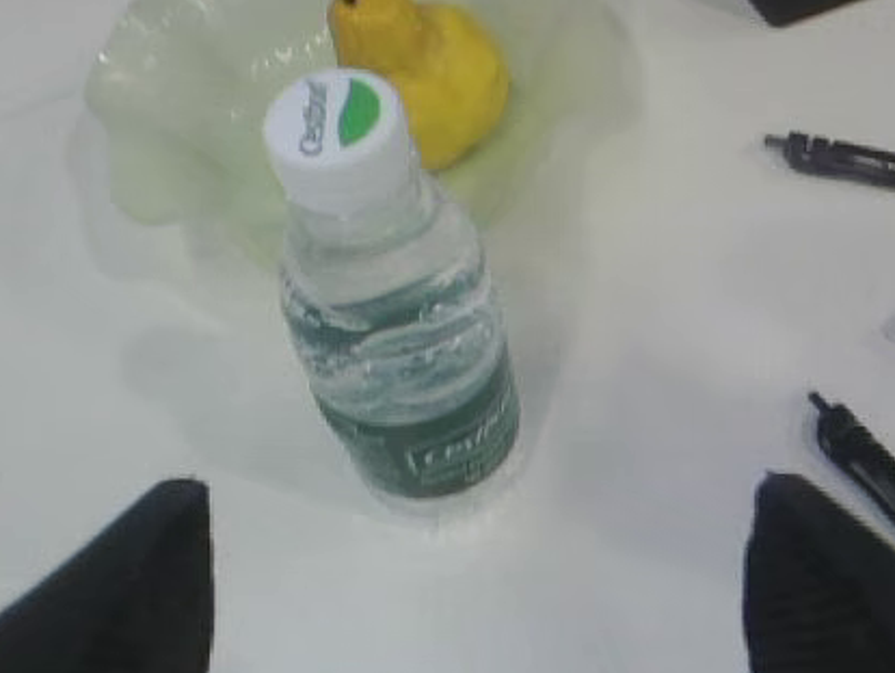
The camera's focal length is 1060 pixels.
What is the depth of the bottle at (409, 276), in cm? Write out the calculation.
True span ≈ 5.4 cm
Opposite edges: (283, 312), (483, 256)
Span in pixels = sqrt((483 - 283)^2 + (312 - 256)^2) = 208 px
Depth = focal length * true span / span in pixels = 1060 * 5.4 / 208 = 27.5 cm
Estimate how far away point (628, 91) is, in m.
0.470
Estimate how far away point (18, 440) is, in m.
0.412
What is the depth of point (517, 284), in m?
0.420
